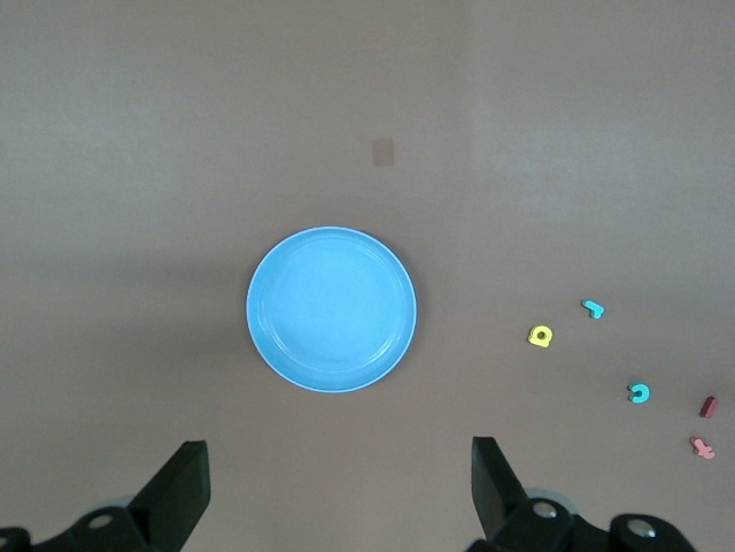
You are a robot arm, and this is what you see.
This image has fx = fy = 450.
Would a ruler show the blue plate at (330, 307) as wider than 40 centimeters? No.
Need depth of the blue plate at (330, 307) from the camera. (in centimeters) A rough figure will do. 54
